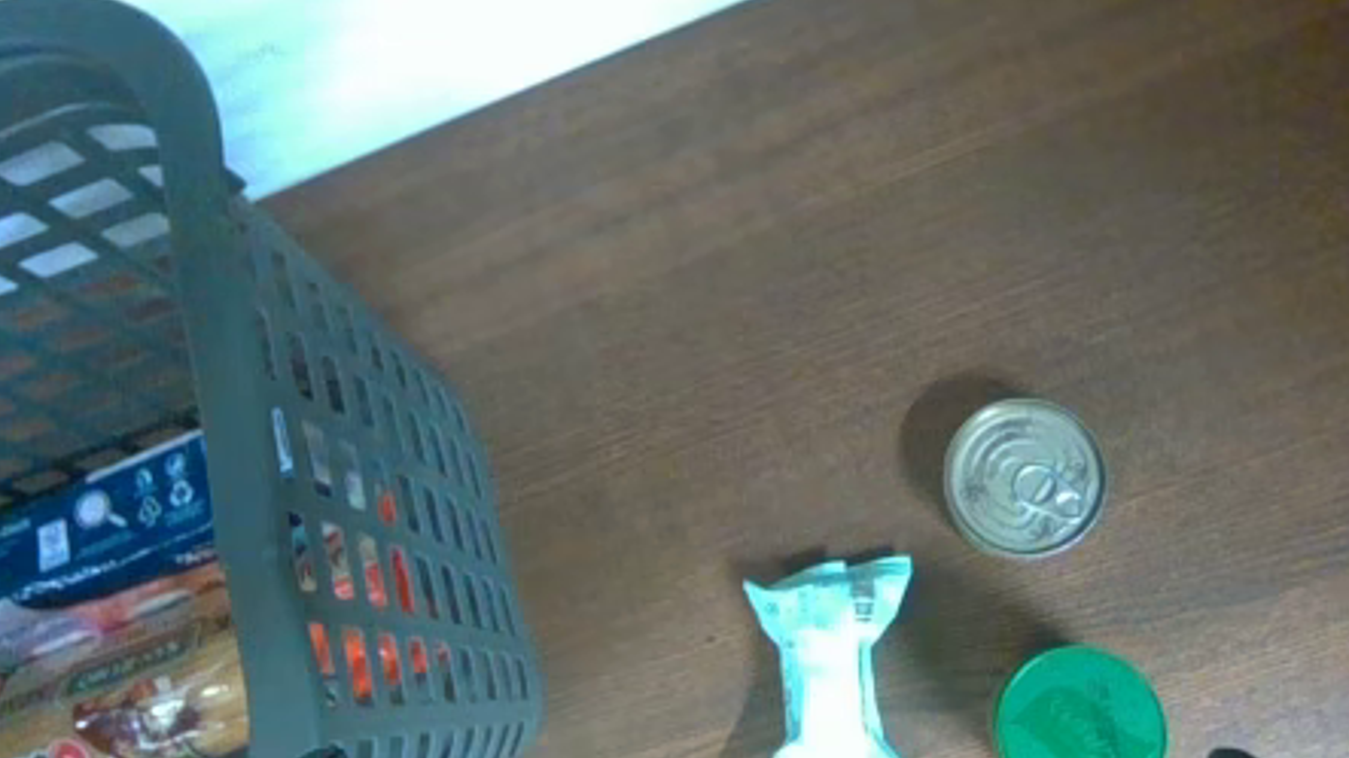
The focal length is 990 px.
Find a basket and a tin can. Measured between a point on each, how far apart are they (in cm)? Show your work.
Basket: at (77, 308), depth ≈ 41.5 cm
Tin can: at (1024, 461), depth ≈ 46.7 cm
Difference in the image plane ≈ 41.8 cm
Depth difference = 46.7 - 41.5 = 5.2 cm
Straight-line distance = √(difference in the image plane² + depth difference²) = √(41.8² + 5.2²) = 42.1 cm
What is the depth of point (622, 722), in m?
0.498
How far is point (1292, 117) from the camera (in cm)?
52.1
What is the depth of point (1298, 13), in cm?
53.5
